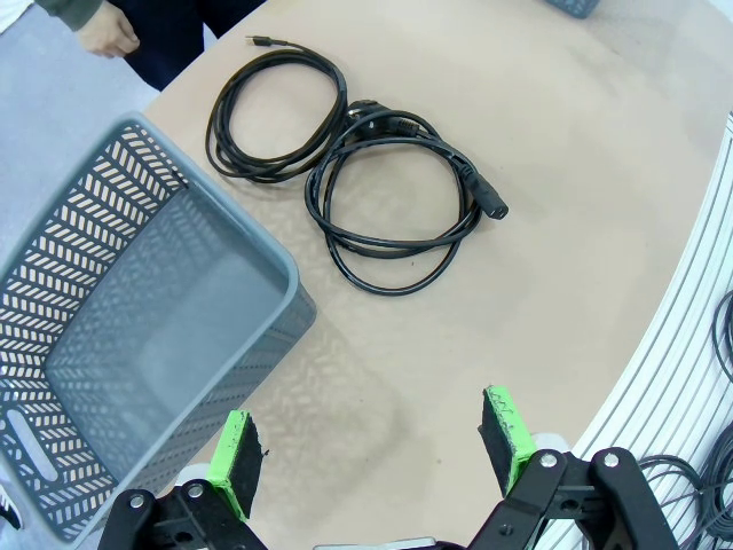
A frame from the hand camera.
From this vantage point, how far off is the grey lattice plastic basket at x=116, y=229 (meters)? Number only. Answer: 0.357
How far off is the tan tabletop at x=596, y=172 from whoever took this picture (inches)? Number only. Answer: 14.8
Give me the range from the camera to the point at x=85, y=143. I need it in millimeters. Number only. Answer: 1318
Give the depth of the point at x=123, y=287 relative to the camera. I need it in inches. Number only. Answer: 14.9
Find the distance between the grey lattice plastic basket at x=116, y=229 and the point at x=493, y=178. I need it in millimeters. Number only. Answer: 373
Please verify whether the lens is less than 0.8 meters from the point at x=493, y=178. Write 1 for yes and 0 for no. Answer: 1
